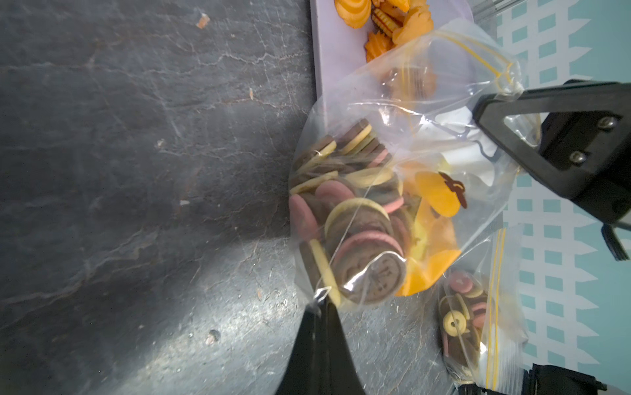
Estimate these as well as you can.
the spot at (x=301, y=26) range from camera (millimeters): 158
distance camera to the spot at (x=535, y=310) (millimeters): 577
the spot at (x=146, y=160) depth from viewpoint (millimeters): 99
the spot at (x=116, y=330) distance from lens (millimeters): 92
